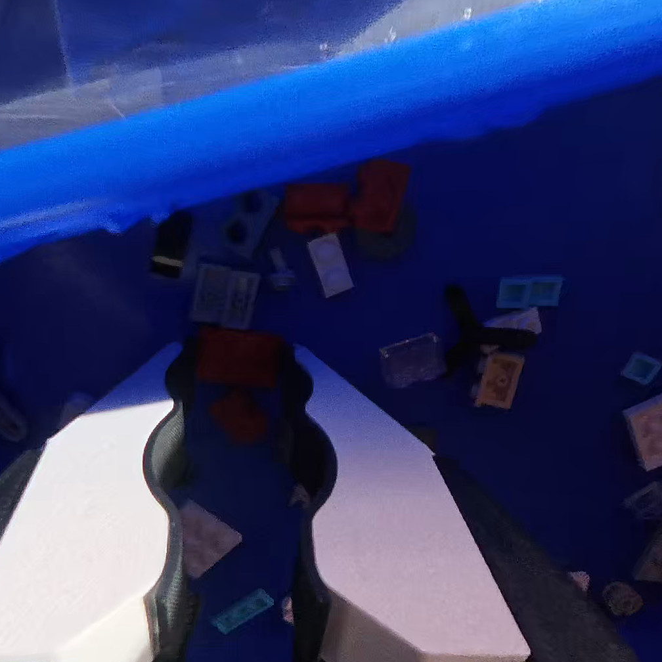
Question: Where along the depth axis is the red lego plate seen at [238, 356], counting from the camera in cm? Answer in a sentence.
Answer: The depth is 15.0 centimetres.

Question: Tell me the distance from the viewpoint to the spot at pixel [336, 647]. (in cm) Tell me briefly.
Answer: 6.8 centimetres from the camera.

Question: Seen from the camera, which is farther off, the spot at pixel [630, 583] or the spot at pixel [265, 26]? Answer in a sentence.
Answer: The spot at pixel [630, 583] lies farther out.

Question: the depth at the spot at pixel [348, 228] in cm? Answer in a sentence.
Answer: It's about 14.8 centimetres away.

